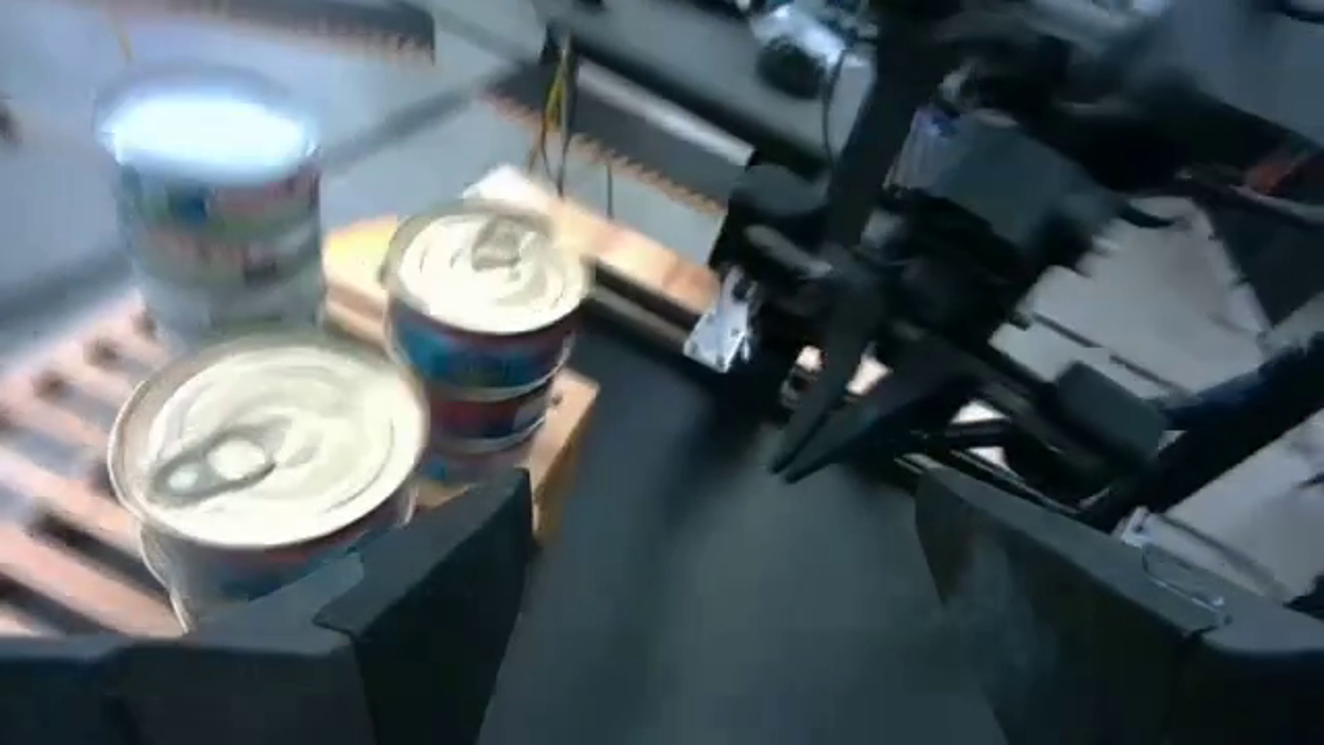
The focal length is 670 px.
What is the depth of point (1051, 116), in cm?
25.2
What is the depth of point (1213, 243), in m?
4.189
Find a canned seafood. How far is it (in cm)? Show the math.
Location: (485, 280)
Edges: (387, 277), (573, 317)
Apparent span = √((573 - 387)² + (317 - 277)²) = 190 px
Real span ≈ 7.7 cm
Depth = focal length · real span / apparent span = 670 · 7.7 / 190 = 27.2 cm
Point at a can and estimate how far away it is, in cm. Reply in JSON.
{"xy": [269, 435], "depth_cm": 21.0}
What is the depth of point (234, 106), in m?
0.311
